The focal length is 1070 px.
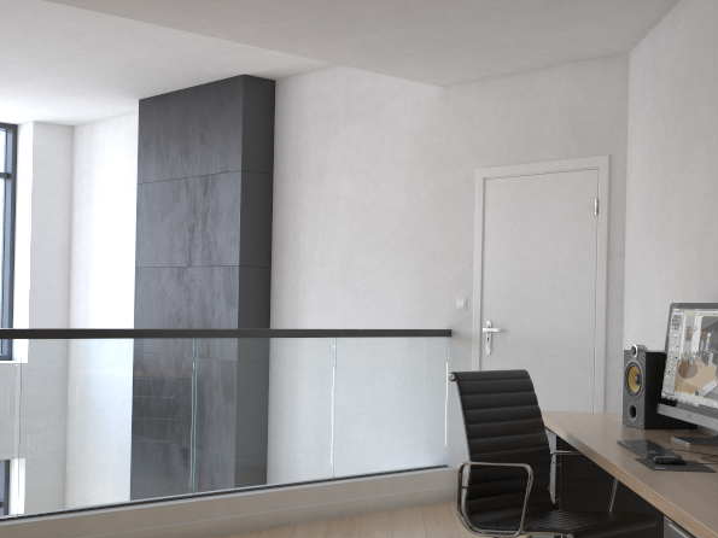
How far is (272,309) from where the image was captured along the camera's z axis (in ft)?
27.5

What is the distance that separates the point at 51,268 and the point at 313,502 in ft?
18.0

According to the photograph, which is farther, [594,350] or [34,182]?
[34,182]

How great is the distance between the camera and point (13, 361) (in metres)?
4.93

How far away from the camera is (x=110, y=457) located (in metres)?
5.28

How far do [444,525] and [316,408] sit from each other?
987 mm

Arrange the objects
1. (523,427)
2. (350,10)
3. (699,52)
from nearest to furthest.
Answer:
(523,427) → (699,52) → (350,10)

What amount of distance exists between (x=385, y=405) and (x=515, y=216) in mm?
1420

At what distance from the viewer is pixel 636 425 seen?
182 inches

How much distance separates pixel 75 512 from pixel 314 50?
2.88 m

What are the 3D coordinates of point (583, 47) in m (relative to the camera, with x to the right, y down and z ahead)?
(1.24, -1.22, 6.06)

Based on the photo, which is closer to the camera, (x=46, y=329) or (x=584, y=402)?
(x=46, y=329)

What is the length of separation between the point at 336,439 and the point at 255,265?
230 centimetres

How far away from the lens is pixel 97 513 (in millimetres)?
5124

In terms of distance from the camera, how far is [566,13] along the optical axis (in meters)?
5.37

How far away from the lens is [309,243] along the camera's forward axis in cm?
808

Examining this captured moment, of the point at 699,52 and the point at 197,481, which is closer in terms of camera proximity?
the point at 699,52

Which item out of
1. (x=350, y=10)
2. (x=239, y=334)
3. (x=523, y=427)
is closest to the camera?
(x=523, y=427)

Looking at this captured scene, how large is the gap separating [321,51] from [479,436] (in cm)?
286

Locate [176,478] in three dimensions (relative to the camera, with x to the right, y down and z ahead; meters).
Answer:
(-0.96, 1.10, 5.55)

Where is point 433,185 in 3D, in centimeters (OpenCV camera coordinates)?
(49, -56, 720)

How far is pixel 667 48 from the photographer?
5.34 m

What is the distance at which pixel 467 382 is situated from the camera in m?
4.21
